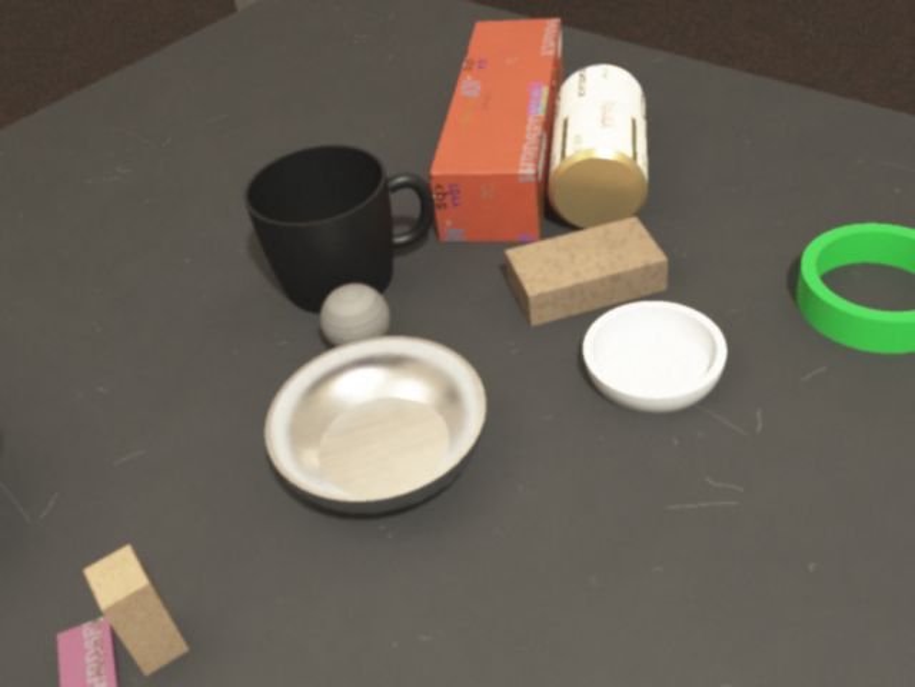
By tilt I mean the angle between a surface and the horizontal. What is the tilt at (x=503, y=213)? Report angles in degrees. 90
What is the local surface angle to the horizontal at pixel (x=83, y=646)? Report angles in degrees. 0
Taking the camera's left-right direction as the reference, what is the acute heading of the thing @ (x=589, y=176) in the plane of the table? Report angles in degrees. 83
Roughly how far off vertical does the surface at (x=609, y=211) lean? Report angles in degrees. 0
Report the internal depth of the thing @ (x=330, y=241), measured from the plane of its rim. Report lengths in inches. 3
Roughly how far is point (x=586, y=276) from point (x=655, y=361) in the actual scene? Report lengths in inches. 3
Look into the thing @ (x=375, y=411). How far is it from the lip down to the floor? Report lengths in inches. 1
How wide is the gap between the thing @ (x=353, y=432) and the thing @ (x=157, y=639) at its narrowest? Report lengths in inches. 3
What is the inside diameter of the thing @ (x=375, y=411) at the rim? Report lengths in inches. 4
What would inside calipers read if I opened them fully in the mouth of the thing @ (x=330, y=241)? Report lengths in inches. 3
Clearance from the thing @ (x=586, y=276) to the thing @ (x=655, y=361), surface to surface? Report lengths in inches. 1
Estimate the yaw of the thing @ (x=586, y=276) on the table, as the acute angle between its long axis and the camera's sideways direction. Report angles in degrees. 15
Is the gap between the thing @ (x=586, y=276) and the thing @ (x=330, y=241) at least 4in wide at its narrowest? no
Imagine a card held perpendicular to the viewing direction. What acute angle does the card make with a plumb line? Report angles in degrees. 42
